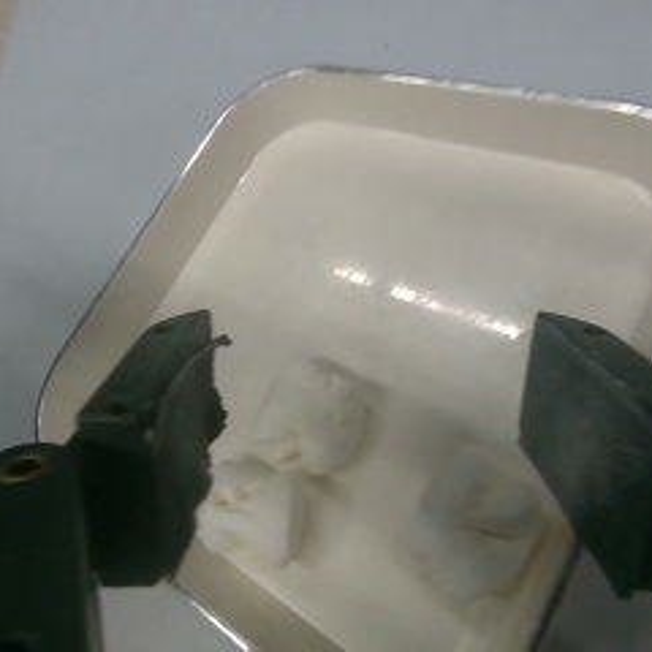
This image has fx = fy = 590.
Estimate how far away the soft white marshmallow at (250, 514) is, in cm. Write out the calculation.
Real size: about 2.1 cm
Endpoints: (244, 544), (262, 462)
Apparent size = sqrt((262 - 244)^2 + (544 - 462)^2) = 84 px
Distance = focal length * real size / apparent size = 590 * 2.1 / 84 = 14.8 cm
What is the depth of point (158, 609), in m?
0.155
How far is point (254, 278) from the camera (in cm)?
18.8
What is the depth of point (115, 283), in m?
0.189
